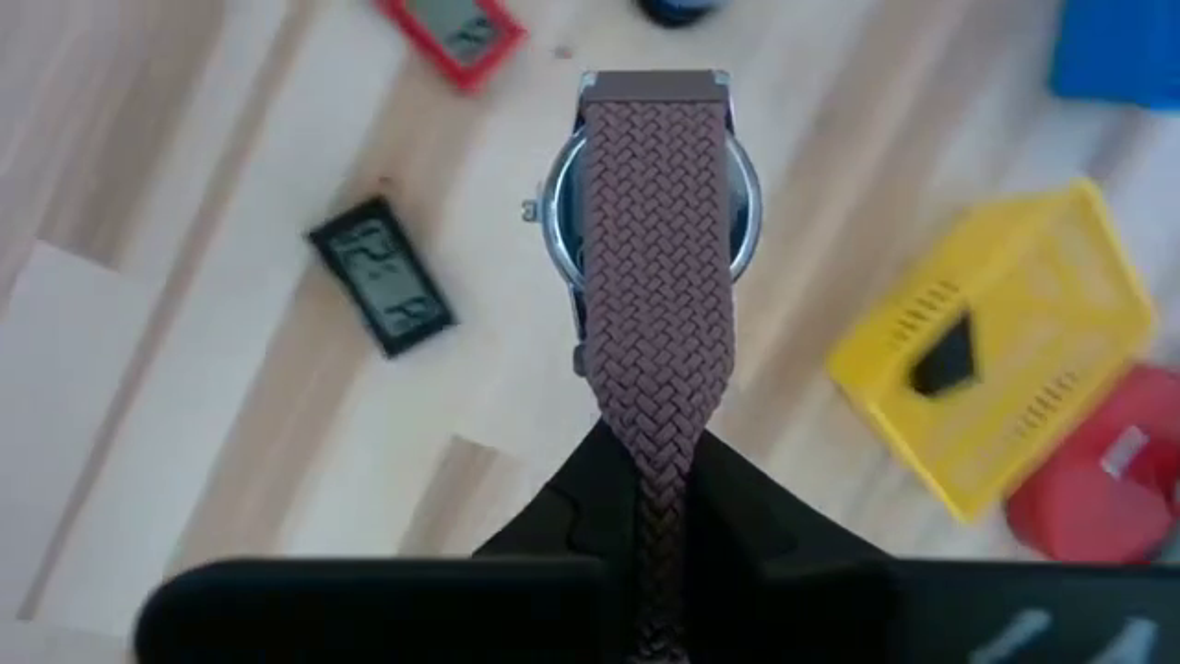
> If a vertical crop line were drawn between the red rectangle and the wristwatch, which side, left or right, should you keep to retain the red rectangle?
Left
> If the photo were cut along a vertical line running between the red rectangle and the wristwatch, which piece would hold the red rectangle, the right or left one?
Left
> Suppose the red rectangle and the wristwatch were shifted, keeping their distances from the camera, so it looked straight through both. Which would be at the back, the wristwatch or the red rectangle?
The red rectangle
